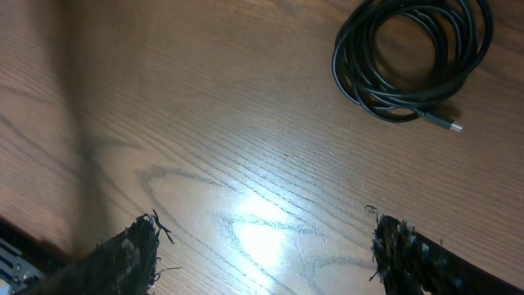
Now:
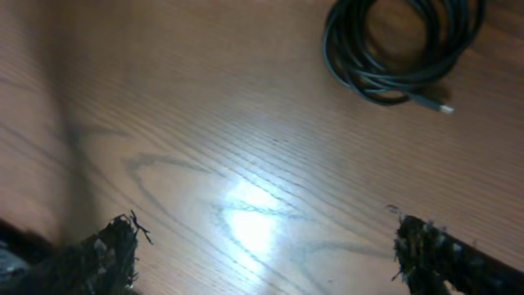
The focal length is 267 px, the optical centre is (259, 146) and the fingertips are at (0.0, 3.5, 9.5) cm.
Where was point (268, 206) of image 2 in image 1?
[278, 219]
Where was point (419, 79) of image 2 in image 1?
[429, 98]
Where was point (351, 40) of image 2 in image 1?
[361, 59]
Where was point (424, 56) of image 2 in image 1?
[433, 75]
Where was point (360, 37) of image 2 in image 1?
[369, 56]
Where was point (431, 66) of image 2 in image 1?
[441, 85]
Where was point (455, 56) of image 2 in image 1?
[464, 76]
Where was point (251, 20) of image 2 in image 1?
[262, 38]
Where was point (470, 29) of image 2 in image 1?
[478, 49]
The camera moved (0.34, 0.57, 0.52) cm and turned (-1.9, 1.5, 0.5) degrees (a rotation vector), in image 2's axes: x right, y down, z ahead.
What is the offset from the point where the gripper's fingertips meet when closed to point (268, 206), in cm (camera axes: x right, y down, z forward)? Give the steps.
Same point in image 1: (278, 219)
Lens distortion: small
Without the rotation = (278, 219) rotated by (1.9, -1.5, -0.5) degrees = (271, 209)
Disparity in x = 271 - 268 = 3 px, too small to triangulate
Depth: about 26.7 cm
Right of the camera = (x - centre x) * depth / focal length = (268 - 259) * 26.7 / 267 = 0.9 cm
Down from the camera = (y - centre y) * depth / focal length = (206 - 146) * 26.7 / 267 = 6.0 cm
Offset = (right, down, depth) - fingertips = (0.9, 6.0, 26.7) - (0.0, 3.5, 9.5) = (0.9, 2.5, 17.2) cm
If I closed now, would that point be between the fingertips? no
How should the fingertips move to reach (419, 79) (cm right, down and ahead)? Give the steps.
Same point in image 1: (429, 98)
Lens distortion: small
Without the rotation = (429, 98) rotated by (1.9, -1.5, -0.5) degrees = (420, 88)
Disparity in y = 88 - 79 = 9 px, too small to triangulate
Depth: about 20.2 cm
Right of the camera: about 12.3 cm
Down from the camera: about -5.1 cm
Offset = (right, down, depth) - fingertips = (12.3, -5.1, 20.2) - (0.0, 3.5, 9.5) = (12.3, -8.6, 10.7) cm
If I closed now, would that point be between the fingertips? no
